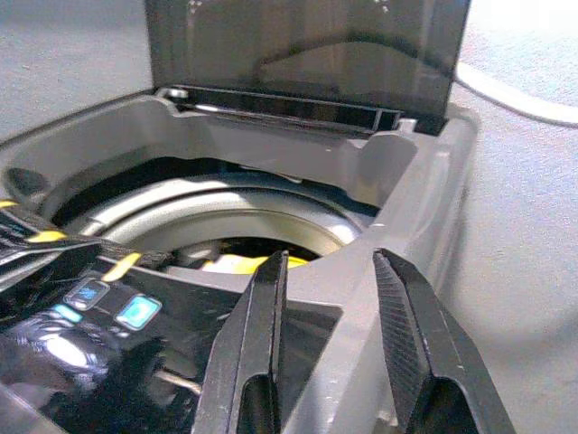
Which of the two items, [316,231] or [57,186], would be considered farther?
[316,231]

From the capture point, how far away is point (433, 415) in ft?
0.230

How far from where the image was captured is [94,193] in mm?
485

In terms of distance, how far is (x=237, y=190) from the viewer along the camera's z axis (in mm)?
570

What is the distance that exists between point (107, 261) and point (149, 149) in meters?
0.385

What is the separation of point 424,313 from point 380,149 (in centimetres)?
33.4

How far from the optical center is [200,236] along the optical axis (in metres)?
0.592

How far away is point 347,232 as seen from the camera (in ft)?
1.664

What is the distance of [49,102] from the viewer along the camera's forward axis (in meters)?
0.539

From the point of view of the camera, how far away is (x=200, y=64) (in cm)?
52.9

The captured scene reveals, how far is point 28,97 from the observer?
515 millimetres

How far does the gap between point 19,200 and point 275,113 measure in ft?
0.941

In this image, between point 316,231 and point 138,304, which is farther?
point 316,231

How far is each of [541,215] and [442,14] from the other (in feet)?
1.012

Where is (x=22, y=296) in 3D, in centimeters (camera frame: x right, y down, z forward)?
(-13.1, 4.2, 18.0)

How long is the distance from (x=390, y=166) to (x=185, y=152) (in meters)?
0.320

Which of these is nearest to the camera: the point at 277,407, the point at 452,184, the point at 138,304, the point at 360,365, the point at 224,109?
the point at 277,407

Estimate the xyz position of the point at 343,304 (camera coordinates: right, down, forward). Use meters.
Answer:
(0.026, 0.043, 0.169)

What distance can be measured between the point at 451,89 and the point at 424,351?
371 mm

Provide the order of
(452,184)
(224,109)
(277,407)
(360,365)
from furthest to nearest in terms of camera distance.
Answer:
(224,109), (452,184), (360,365), (277,407)

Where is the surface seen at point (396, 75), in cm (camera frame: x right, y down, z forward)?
(11.8, -14.7, 39.6)

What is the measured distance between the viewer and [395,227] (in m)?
0.234

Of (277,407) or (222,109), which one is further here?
(222,109)
